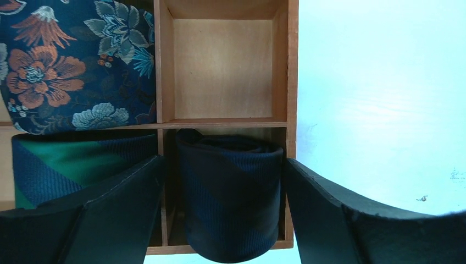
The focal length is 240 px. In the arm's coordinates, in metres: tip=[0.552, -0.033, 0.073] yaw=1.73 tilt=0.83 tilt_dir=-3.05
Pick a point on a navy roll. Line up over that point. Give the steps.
Navy roll: pixel (230, 163)
Going straight down, the gripper lands at: (223, 161)
Gap right in the image ≈ 0.003 m
Gap up in the image ≈ 0.004 m
Image right, in the arm's axes = (cos(yaw), sin(yaw)) = (cos(1.73), sin(1.73)) = (-0.159, 0.987)
Image up, in the arm's axes = (-sin(yaw), cos(yaw)) = (-0.987, -0.159)
Move = gap right × image right + gap up × image up = 0.003 × (-0.159, 0.987) + 0.004 × (-0.987, -0.159) = (-0.004, 0.002) m
Goal = tip + move = (0.552, -0.033) + (-0.004, 0.002) = (0.548, -0.031) m
Length of the move = √((-0.004)² + 0.002²) = 0.004 m
Already lined up (within 0.02 m)? 0.004 < 0.02, so yes
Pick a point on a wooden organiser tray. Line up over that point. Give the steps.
Wooden organiser tray: pixel (227, 39)
Going straight down, the gripper lands at: (223, 161)
Gap right in the image ≈ 0.004 m
Gap up in the image ≈ 0.092 m
Image right, in the arm's axes = (cos(yaw), sin(yaw)) = (cos(1.73), sin(1.73)) = (-0.159, 0.987)
Image up, in the arm's axes = (-sin(yaw), cos(yaw)) = (-0.987, -0.159)
Move = gap right × image right + gap up × image up = 0.004 × (-0.159, 0.987) + 0.092 × (-0.987, -0.159) = (-0.091, -0.011) m
Goal = tip + move = (0.552, -0.033) + (-0.091, -0.011) = (0.461, -0.044) m
Length of the move = √((-0.091)² + (-0.011)²) = 0.092 m
Already lined up (within 0.02 m)? 0.092 ≥ 0.02, so no
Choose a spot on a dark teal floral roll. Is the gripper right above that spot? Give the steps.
Dark teal floral roll: pixel (78, 71)
Going straight down, the gripper lands at: (223, 161)
Gap right in the image ≈ -0.069 m
Gap up in the image ≈ 0.049 m
Image right, in the arm's axes = (cos(yaw), sin(yaw)) = (cos(1.73), sin(1.73)) = (-0.159, 0.987)
Image up, in the arm's axes = (-sin(yaw), cos(yaw)) = (-0.987, -0.159)
Move = gap right × image right + gap up × image up = -0.069 × (-0.159, 0.987) + 0.049 × (-0.987, -0.159) = (-0.037, -0.076) m
Goal = tip + move = (0.552, -0.033) + (-0.037, -0.076) = (0.515, -0.109) m
Length of the move = √((-0.037)² + (-0.076)²) = 0.085 m
Lined up (within 0.02 m)? 0.085 ≥ 0.02, so no
